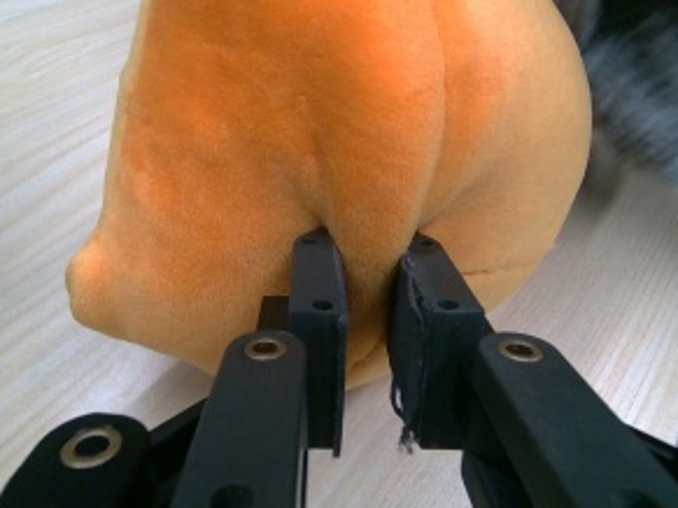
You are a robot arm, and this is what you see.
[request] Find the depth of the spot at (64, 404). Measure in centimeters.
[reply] Looking through the camera, the spot at (64, 404) is about 14.8 centimeters away.
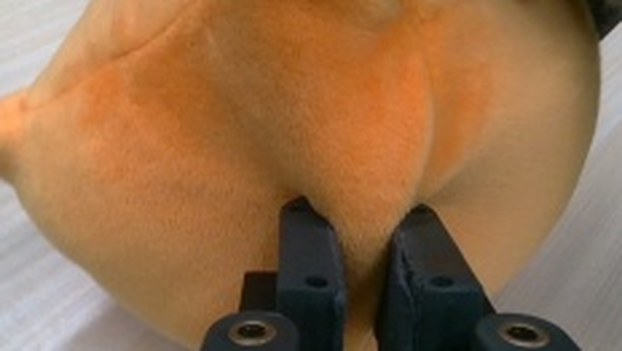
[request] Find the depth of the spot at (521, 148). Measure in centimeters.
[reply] Looking through the camera, the spot at (521, 148) is about 11.5 centimeters away.
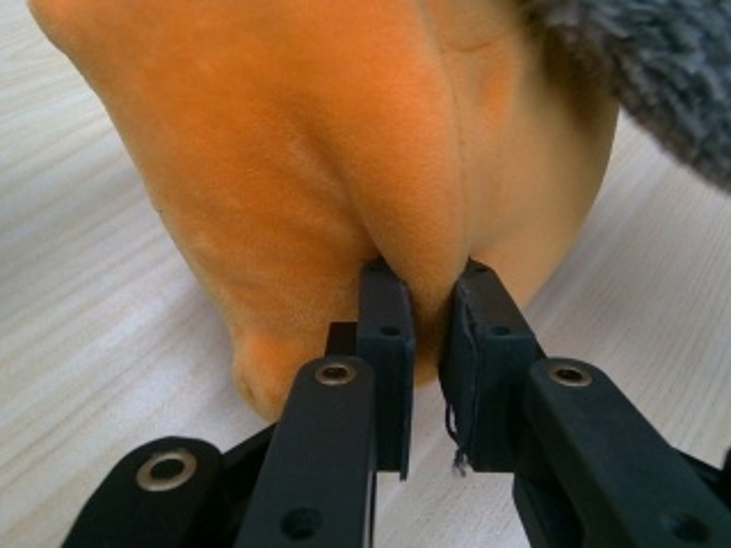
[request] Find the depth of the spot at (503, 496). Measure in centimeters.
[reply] Looking through the camera, the spot at (503, 496) is about 13.2 centimeters away.
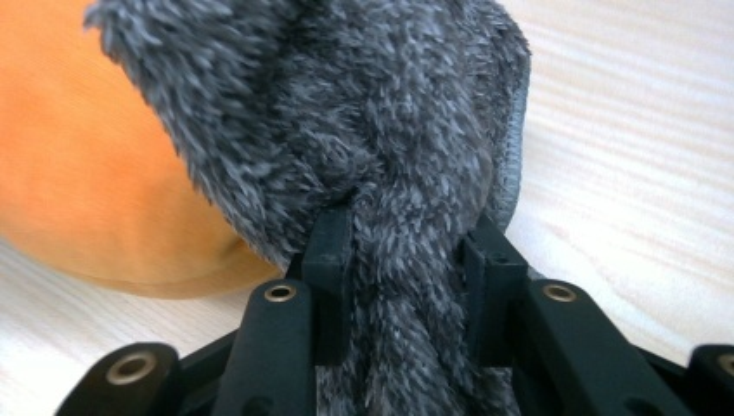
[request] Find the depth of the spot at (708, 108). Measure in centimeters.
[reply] Looking through the camera, the spot at (708, 108) is about 18.6 centimeters away.
